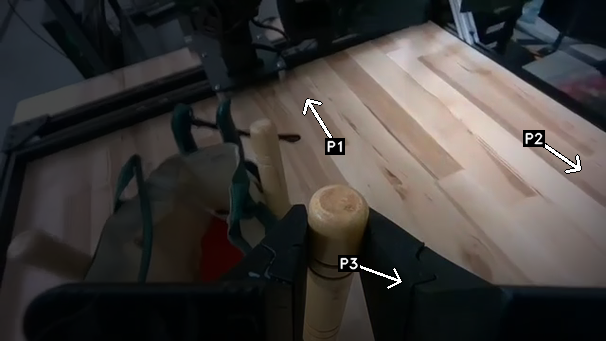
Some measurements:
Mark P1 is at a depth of 48 cm.
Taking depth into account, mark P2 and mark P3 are 41 cm apart.
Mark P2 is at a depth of 35 cm.
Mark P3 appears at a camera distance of 7 cm.
